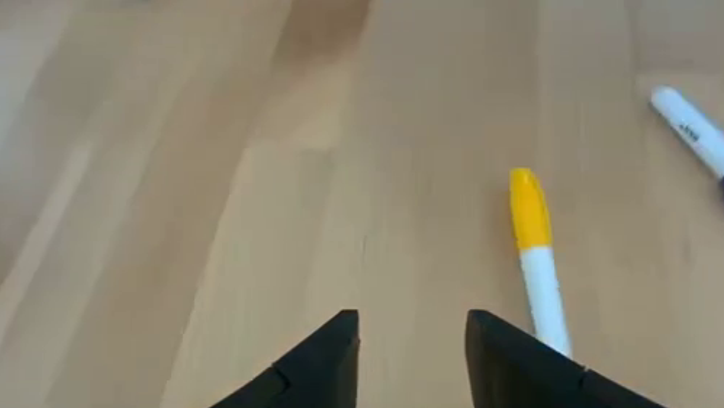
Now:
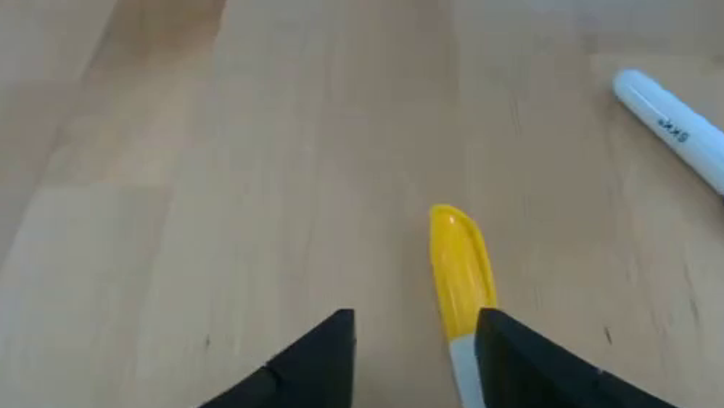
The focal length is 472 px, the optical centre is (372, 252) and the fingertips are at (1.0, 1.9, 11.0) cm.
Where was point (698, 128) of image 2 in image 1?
[706, 130]
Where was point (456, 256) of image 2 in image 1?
[528, 204]
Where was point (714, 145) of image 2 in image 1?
[716, 143]
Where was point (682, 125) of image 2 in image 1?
[696, 128]
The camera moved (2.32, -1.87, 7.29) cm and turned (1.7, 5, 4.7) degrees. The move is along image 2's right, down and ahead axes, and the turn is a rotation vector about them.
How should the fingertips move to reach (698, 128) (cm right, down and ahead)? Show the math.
In image 1: (706, 130)
Lens distortion: small
Without the rotation = (706, 130) rotated by (-1.7, -5, -4.7) degrees = (636, 127)
Parallax in x = 636 - 698 = -62 px
Pixels from centre = 636 - 372 = 264 px
Depth = (focal length * move right - pixels from centre * move ahead) / parallax = (472 * 2.32 - 264 * 7.29) / (-62) = (1095.04 - 1924.56) / (-62) = -829.52 / (-62) = 13.4 cm
Right of the camera = (x - centre x) * depth / focal length = (698 - 372) * 13.4 / 472 = 9.3 cm
Down from the camera = (y - centre y) * depth / focal length = (128 - 252) * 13.4 / 472 = -3.5 cm
From the fingertips = (right, down, depth) - fingertips = (9.3, -3.5, 13.4) - (1.0, 1.9, 11.0) = (8.3, -5.4, 2.4) cm
Between the fingers? no
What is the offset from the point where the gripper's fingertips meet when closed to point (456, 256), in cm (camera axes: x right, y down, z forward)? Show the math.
In image 1: (528, 204)
Lens distortion: small
Without the rotation = (528, 204) rotated by (-1.7, -5, -4.7) degrees = (479, 208)
Parallax in y = 208 - 256 = -48 px
Pixels from centre = 208 - 252 = -44 px
Depth = (focal length * move down - pixels from centre * move ahead) / parallax = (472 * (-1.87) - (-44) * 7.29) / (-48) = (-882.64 - (-320.76)) / (-48) = -561.88 / (-48) = 11.7 cm
Right of the camera = (x - centre x) * depth / focal length = (456 - 372) * 11.7 / 472 = 2.1 cm
Down from the camera = (y - centre y) * depth / focal length = (256 - 252) * 11.7 / 472 = 0.1 cm
From the fingertips = (right, down, depth) - fingertips = (2.1, 0.1, 11.7) - (1.0, 1.9, 11.0) = (1.1, -1.8, 0.7) cm
Between the fingers? maybe
